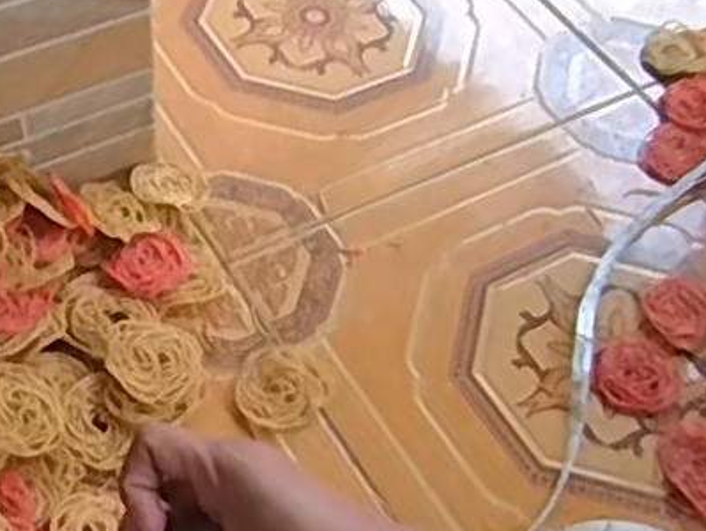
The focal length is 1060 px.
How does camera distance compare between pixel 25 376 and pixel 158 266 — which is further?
pixel 158 266

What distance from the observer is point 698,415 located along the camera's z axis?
717 millimetres

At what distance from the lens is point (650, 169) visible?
0.856 meters

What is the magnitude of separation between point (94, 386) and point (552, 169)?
39.4cm

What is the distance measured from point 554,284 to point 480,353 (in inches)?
3.45

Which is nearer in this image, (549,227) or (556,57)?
(549,227)

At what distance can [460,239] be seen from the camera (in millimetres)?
795

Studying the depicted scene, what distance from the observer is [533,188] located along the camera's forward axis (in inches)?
32.55

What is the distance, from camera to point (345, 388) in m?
0.702

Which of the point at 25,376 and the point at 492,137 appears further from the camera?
the point at 492,137

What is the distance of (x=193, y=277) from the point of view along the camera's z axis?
2.393ft

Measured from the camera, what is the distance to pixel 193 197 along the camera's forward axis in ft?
2.554

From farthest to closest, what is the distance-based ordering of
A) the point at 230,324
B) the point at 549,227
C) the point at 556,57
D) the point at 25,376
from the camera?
the point at 556,57
the point at 549,227
the point at 230,324
the point at 25,376

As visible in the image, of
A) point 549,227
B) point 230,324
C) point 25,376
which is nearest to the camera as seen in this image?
point 25,376

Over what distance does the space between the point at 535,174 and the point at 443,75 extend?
0.129 m

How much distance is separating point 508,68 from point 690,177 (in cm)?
17.6

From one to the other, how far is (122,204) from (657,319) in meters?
0.387

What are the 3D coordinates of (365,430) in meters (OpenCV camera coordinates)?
(0.008, 0.107, 0.686)

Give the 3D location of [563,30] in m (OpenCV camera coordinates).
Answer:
(0.185, -0.207, 0.959)

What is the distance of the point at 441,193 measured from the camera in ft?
2.681

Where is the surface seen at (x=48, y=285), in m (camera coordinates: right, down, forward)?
(-0.191, 0.013, 0.659)

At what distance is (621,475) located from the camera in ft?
2.252

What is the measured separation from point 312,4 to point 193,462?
2.000 feet
